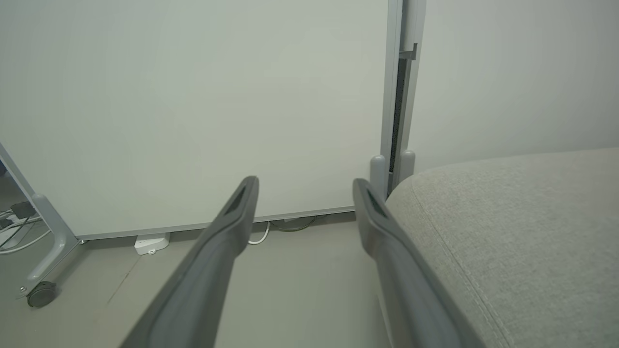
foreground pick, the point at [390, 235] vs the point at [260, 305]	point at [390, 235]
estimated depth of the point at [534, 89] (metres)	0.55
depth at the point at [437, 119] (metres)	0.59
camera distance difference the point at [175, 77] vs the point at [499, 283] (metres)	0.30
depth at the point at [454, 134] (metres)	0.61
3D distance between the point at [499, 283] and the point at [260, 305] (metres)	0.50
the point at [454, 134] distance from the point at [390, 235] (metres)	0.65
